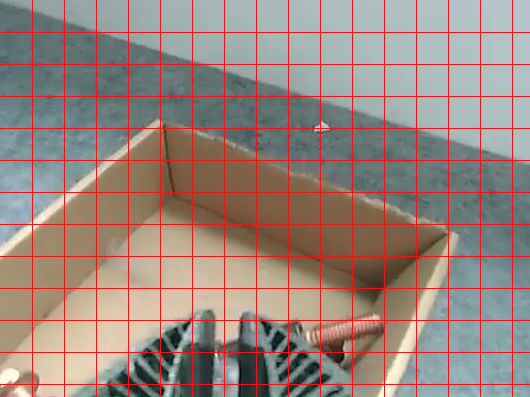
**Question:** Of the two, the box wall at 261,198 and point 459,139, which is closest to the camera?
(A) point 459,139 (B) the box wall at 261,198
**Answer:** (B)

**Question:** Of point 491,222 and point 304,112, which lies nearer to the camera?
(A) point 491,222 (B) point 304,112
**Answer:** (A)

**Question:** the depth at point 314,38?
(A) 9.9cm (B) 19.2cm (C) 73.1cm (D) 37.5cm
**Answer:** (D)

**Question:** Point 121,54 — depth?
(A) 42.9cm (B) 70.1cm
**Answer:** (A)

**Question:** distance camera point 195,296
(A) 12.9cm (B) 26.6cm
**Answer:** (B)

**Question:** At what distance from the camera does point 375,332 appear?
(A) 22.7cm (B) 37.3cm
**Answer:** (A)

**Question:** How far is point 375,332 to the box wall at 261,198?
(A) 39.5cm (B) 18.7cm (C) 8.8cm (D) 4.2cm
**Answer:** (C)

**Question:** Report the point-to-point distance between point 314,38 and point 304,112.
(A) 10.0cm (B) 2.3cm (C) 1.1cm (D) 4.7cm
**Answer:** (D)

